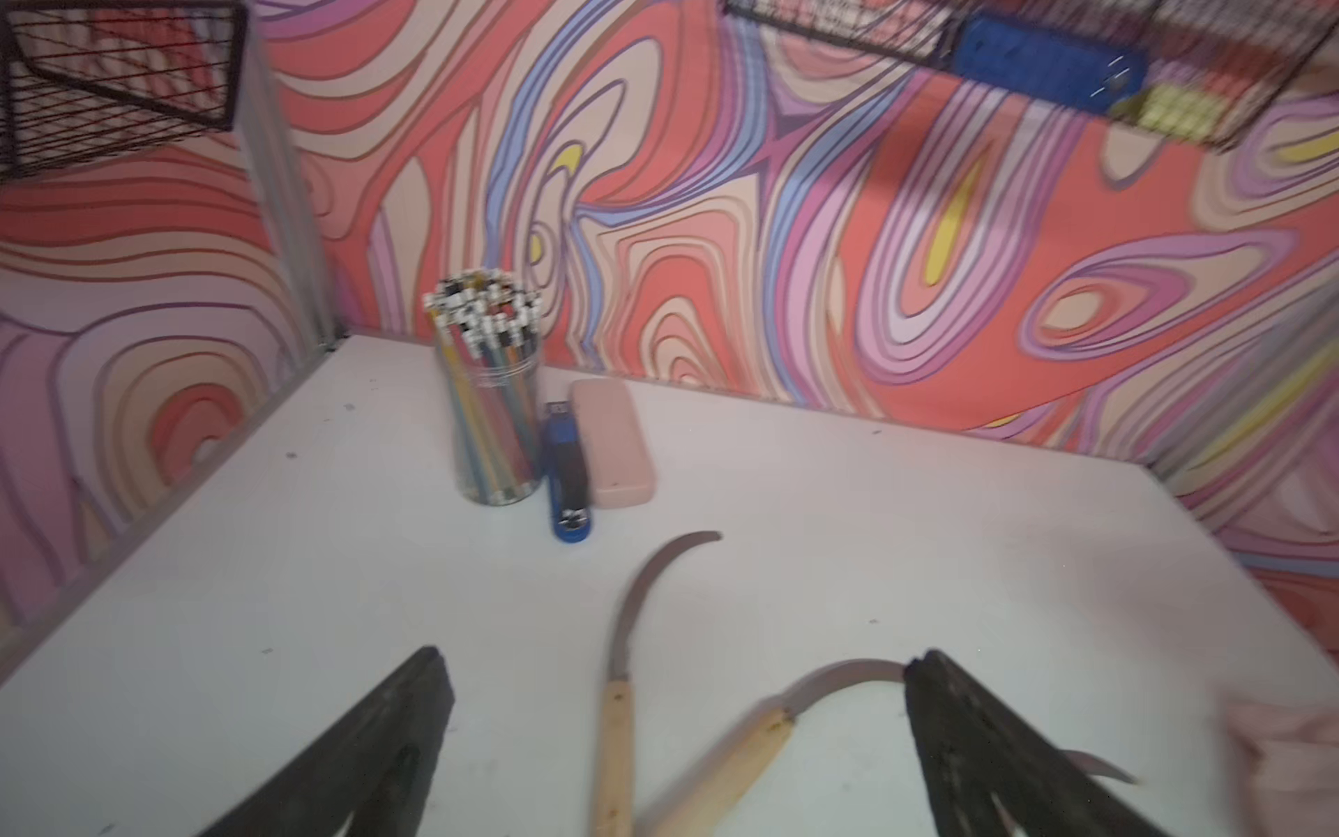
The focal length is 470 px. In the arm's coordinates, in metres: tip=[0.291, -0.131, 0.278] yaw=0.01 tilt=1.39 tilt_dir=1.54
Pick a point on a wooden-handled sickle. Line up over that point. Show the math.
Wooden-handled sickle: pixel (616, 730)
Spot straight below the gripper: below the picture
Error right in the picture ≈ 0.013 m
Error up in the picture ≈ 0.081 m
Picture right, in the arm's axes = (cos(yaw), sin(yaw)) = (cos(0.01), sin(0.01)) = (1.000, 0.010)
Picture up, in the arm's axes = (-sin(yaw), cos(yaw)) = (-0.010, 1.000)
Move = error right * picture right + error up * picture up = 0.013 * (1.000, 0.010) + 0.081 * (-0.010, 1.000) = (0.012, 0.081) m
Goal = tip + move = (0.291, -0.131) + (0.012, 0.081) = (0.303, -0.050) m
Length of the move = sqrt(0.012^2 + 0.081^2) = 0.082 m
Lined up to begin with (within 0.02 m)? 0.082 >= 0.02, so no
